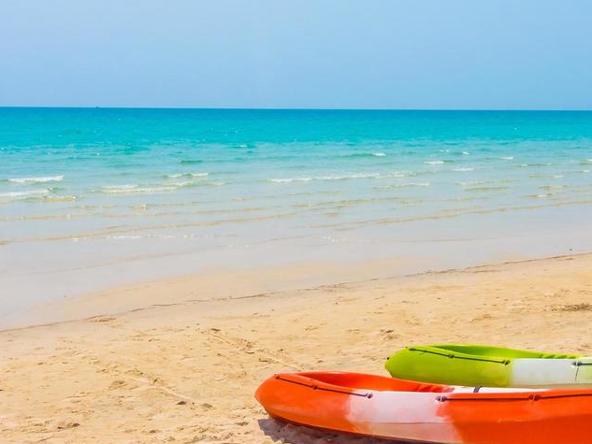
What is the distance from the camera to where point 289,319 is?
8528 mm

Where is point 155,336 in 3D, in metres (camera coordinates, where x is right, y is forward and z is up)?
(-1.41, 7.97, -1.16)

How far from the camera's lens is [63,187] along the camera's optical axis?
2124 centimetres

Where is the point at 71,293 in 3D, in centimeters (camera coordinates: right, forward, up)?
(-279, 988, -88)

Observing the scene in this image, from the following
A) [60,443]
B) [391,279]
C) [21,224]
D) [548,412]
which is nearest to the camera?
[548,412]

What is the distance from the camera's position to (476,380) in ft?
18.3

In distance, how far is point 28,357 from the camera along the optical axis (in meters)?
7.45

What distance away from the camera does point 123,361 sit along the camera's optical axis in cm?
722

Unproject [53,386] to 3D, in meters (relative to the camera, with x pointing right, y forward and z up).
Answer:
(-2.01, 6.64, -1.37)

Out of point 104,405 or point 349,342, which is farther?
point 349,342

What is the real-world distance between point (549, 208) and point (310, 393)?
1286 centimetres

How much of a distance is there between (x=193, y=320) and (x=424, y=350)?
3348mm

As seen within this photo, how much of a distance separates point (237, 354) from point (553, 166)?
23.2 meters

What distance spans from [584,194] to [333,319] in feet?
43.3

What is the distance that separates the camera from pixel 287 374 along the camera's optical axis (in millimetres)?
5719

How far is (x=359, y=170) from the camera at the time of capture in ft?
87.9

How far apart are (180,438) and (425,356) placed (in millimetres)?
1921

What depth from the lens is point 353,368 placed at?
270 inches

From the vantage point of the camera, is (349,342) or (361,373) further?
(349,342)

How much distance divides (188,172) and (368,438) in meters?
21.4

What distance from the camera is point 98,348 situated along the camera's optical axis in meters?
7.65

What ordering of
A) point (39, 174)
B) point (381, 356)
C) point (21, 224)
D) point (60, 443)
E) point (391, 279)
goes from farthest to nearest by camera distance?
point (39, 174)
point (21, 224)
point (391, 279)
point (381, 356)
point (60, 443)
